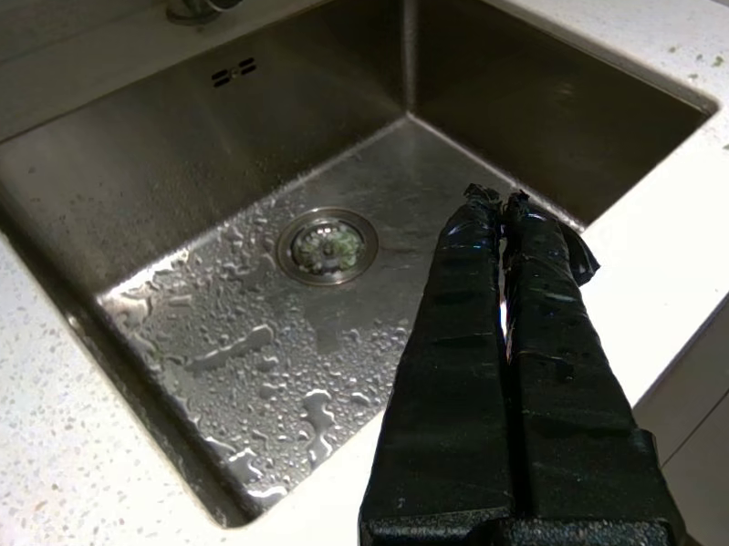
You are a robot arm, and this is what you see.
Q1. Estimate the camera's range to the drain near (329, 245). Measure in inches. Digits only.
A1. 26.7

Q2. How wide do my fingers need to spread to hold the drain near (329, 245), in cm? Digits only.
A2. 11.5

